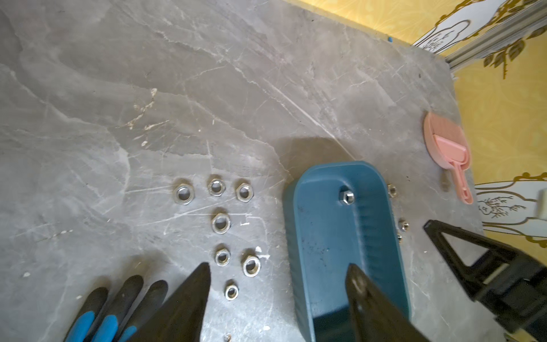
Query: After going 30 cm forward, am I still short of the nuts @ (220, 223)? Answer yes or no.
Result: no
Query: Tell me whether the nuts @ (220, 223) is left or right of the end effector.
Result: left
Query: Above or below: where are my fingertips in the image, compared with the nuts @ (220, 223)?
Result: below
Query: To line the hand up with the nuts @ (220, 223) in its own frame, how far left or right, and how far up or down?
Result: 7.4 cm left; 9.4 cm down
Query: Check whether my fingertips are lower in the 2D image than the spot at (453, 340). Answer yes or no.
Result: no
